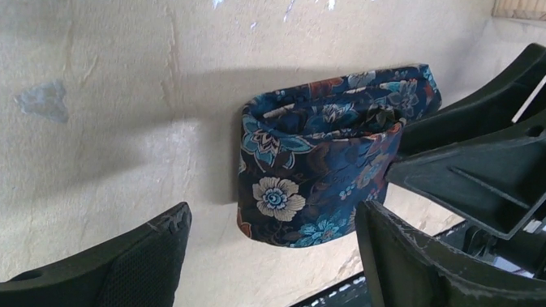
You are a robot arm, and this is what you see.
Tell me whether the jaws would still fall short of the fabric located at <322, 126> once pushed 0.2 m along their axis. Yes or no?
No.
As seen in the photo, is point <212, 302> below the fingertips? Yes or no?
Yes.
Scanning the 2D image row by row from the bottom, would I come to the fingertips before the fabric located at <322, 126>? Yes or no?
Yes.
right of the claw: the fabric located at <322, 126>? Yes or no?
Yes.
